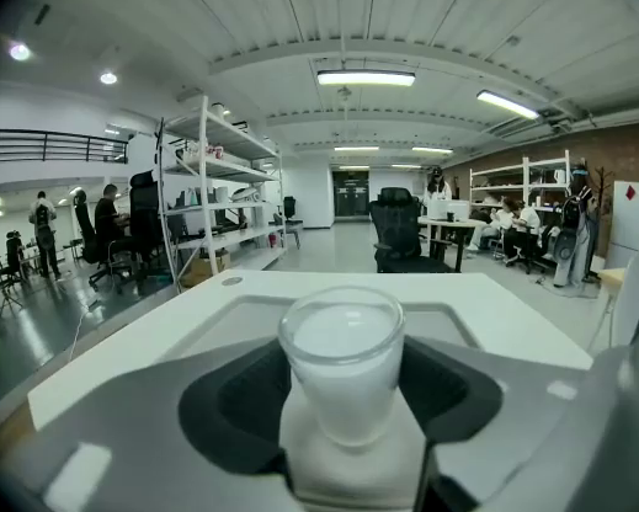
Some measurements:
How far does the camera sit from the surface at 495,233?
Roughly 2231 millimeters
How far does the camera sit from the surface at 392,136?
Roughly 3936 millimeters
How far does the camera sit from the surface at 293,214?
Roughly 5987 millimeters
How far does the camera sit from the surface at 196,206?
Roughly 1443 millimeters
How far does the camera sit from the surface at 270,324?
Roughly 254 millimeters
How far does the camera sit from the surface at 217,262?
Roughly 1553 millimeters
